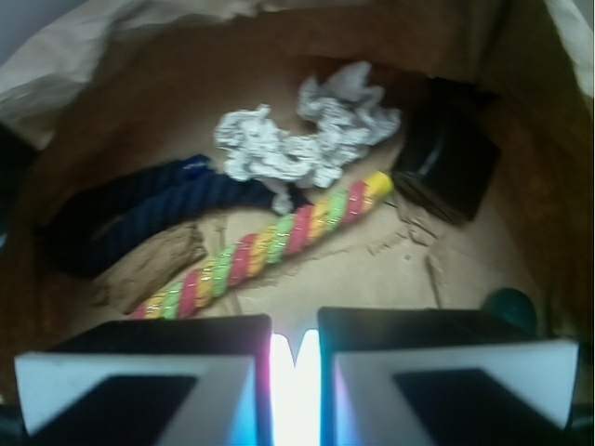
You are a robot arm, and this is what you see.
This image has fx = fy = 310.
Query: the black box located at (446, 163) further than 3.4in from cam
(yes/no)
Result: Yes.
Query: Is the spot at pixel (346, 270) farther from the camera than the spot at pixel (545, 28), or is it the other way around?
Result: The spot at pixel (346, 270).
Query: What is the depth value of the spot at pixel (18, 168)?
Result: 3.6in.
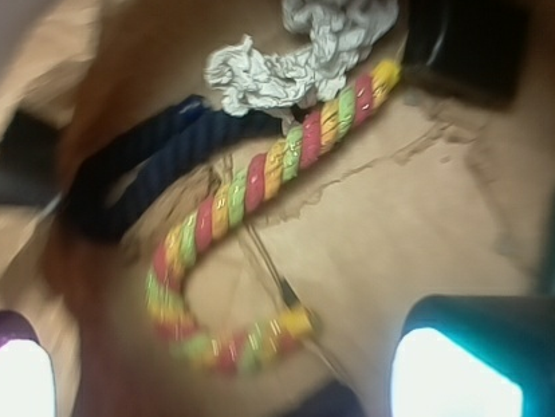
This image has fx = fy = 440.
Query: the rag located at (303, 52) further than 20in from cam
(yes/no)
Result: No.
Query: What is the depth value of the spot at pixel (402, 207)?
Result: 8.6in.
